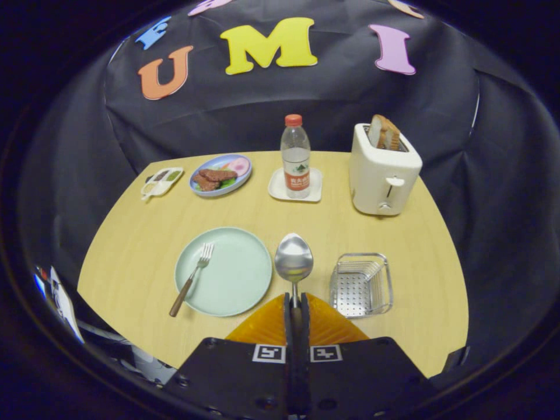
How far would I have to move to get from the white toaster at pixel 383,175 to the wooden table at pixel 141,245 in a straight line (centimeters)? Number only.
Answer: 63.9
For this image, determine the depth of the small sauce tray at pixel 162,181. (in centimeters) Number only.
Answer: 60.1
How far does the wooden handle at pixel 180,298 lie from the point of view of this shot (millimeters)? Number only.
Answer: 268
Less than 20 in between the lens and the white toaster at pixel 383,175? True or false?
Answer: true
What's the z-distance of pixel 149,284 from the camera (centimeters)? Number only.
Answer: 33.3
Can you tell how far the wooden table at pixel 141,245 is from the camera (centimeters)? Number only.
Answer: 42.1
